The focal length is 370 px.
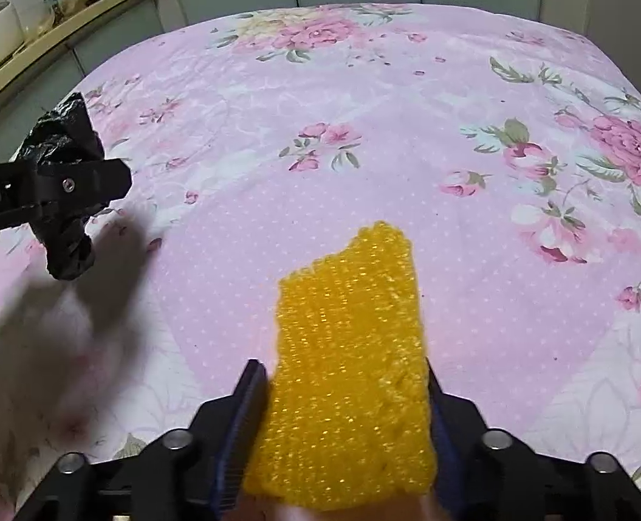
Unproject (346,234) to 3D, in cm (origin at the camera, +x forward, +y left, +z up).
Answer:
(16.0, -1.1, 1.1)

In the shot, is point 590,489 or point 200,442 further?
point 200,442

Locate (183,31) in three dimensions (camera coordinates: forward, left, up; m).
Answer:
(0.390, 0.177, 0.293)

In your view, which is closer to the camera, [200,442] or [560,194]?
[200,442]

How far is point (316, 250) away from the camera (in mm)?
158

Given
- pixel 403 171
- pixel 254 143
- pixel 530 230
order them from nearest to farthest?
pixel 530 230 → pixel 403 171 → pixel 254 143

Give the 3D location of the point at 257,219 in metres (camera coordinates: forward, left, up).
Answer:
(0.175, 0.030, 0.019)

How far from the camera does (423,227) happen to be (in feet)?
0.513

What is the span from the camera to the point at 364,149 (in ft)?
0.641

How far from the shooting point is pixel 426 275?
5.57 inches

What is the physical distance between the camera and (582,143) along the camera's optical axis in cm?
17.4

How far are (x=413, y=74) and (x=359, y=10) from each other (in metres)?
0.175

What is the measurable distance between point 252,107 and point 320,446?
8.94 inches

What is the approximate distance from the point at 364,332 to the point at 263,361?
0.045 meters

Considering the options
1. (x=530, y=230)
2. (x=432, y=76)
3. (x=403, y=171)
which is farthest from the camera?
(x=432, y=76)

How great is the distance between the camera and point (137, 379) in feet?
0.438

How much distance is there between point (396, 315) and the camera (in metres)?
0.105

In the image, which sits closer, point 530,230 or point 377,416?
point 377,416

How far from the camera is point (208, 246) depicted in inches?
6.71

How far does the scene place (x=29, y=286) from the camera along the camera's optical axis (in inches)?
7.08

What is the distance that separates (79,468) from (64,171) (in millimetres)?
110

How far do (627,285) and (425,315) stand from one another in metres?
0.093

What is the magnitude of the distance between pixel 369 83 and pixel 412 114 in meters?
0.053
